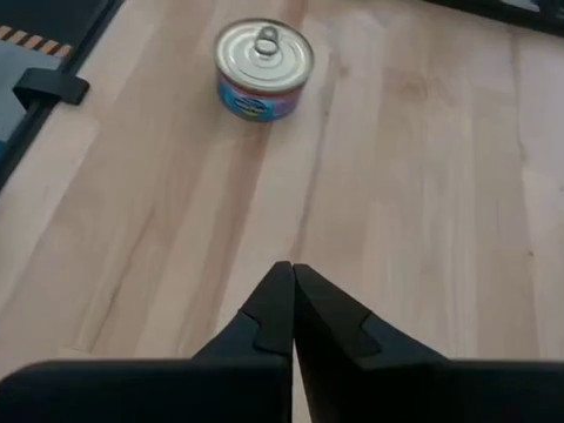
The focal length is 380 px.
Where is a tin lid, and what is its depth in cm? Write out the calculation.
Location: (263, 52)
Endpoints: (216, 55), (311, 55)
Size in the image = 311 - 216 = 95 px
True size ≈ 8.1 cm
Depth = focal length * true size / size in the image = 380 * 8.1 / 95 = 32.4 cm
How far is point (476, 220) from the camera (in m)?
0.324
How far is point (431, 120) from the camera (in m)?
0.368
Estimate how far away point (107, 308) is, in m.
0.257
